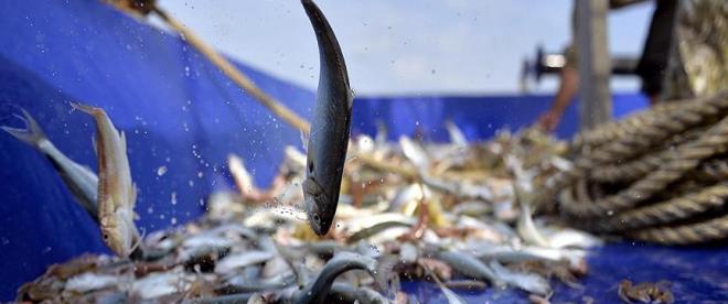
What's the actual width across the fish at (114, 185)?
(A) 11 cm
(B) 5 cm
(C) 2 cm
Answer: B
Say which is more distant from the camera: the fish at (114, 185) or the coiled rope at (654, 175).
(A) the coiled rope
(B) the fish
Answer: A
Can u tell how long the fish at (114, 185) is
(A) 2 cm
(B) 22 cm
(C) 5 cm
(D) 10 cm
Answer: B
